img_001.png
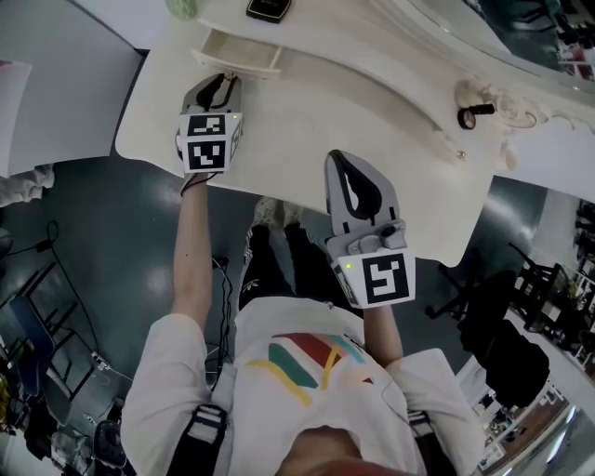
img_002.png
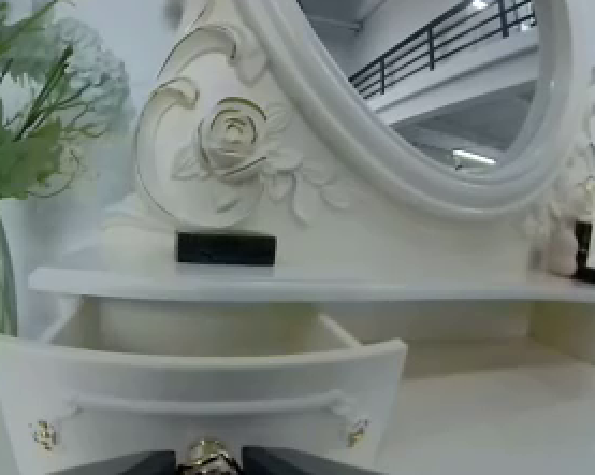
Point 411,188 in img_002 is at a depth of 33.3 centimetres.
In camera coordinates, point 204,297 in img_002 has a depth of 15.2 centimetres.
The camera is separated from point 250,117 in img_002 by 26.7 centimetres.
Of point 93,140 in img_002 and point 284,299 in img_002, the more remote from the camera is point 93,140 in img_002.
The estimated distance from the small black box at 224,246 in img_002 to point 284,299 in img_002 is 5.5 centimetres.
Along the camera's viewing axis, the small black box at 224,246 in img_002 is 19.6 centimetres out.
